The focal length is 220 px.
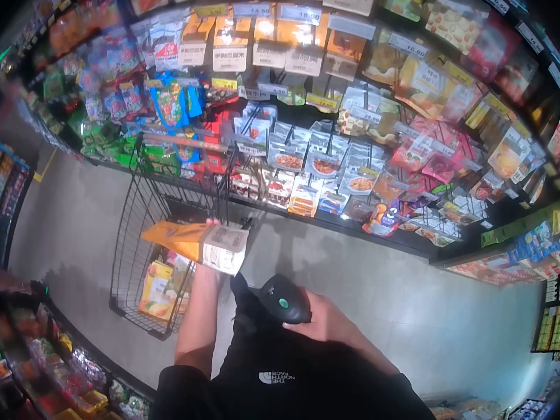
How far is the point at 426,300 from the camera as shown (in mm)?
1196

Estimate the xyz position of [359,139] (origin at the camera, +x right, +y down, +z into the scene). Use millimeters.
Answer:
(367, -327, 913)

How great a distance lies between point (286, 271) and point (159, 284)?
789 mm

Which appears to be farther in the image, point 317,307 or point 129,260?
point 129,260

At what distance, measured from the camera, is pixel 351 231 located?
1.401m

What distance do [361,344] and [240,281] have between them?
1079 mm

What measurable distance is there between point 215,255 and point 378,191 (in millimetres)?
882

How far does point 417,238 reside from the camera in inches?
51.49

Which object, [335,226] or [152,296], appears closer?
[152,296]

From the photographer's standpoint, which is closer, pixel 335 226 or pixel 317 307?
pixel 317 307

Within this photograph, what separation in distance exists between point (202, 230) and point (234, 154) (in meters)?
0.309

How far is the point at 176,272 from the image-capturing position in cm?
84.5

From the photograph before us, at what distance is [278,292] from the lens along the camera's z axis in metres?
0.339

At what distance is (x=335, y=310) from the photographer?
1.108ft

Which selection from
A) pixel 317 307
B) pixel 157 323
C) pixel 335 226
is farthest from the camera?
pixel 335 226

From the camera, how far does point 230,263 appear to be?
16.81 inches

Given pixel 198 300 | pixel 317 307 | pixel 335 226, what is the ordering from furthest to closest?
pixel 335 226, pixel 198 300, pixel 317 307

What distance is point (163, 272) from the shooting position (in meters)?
0.825

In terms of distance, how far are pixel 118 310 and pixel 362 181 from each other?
4.058 ft

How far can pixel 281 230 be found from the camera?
1.440m

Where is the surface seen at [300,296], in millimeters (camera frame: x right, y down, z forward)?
(34, 141, 333)

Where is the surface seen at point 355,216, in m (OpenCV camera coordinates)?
(0.471, 0.036, 1.291)

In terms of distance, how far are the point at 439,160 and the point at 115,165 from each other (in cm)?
224.2
